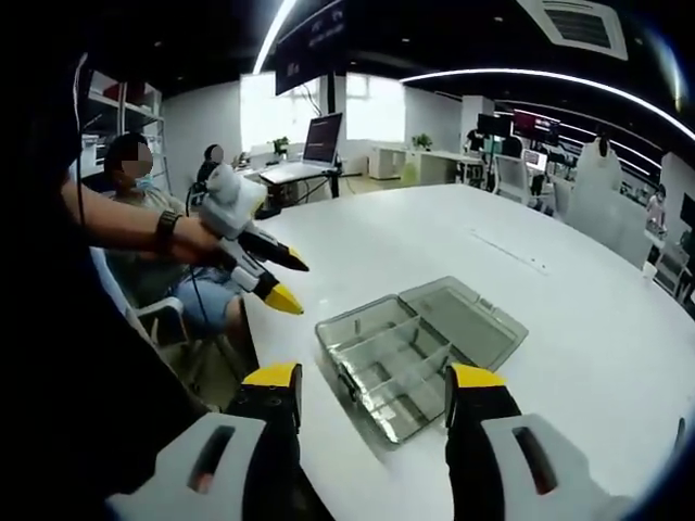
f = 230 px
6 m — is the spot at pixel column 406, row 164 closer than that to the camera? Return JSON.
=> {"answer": true}
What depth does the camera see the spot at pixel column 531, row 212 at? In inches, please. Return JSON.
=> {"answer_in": 33.8}
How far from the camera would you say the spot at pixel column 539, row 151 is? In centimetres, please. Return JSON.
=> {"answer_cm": 213.1}
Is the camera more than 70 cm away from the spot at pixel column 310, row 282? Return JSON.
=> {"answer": false}
